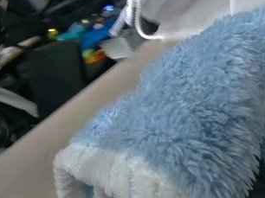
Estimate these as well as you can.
- the surface at (180, 82) z-depth: 2.8 in
- the towel near (231, 140) depth (from camera): 2.3 in
- the towel near (231, 140)–the surface at (139, 147) distance: 0.6 in
- farther of the surface at (139, 147) and the surface at (71, 151): the surface at (71, 151)
- the surface at (188, 105) distance from viewpoint: 2.5 in
- depth reading for the surface at (122, 188): 2.4 in
- Euclidean distance the surface at (180, 82) to the surface at (71, 151): 1.2 in
